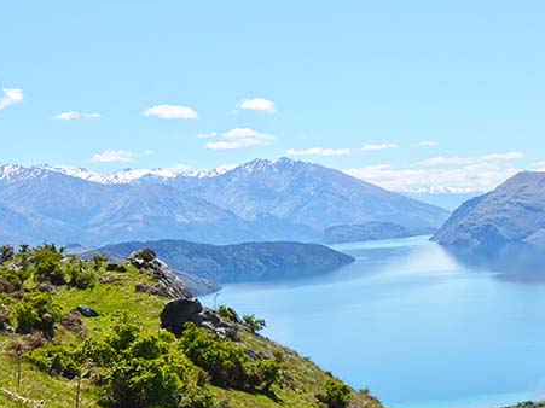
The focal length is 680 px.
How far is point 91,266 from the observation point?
78906 millimetres

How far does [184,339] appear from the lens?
165ft

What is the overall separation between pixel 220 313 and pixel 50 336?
34.8 meters

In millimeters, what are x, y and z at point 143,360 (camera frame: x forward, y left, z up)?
(32548, 5513, -7205)

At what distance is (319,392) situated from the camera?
59098 millimetres

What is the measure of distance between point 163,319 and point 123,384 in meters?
26.8

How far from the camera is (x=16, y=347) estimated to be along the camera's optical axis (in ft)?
123

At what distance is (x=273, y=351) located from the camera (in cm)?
6897

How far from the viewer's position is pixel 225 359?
49437 mm

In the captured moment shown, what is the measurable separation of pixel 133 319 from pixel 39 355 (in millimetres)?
23450

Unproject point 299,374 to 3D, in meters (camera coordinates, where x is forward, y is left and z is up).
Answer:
(63.22, -2.78, -16.01)

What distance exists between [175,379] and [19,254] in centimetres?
5213

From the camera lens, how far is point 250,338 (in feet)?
237

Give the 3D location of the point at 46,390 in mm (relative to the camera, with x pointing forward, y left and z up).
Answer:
(28434, 8307, -7304)

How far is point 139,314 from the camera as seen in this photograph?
59991mm

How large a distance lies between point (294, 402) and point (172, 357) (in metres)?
15.2

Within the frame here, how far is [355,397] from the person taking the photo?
6008cm
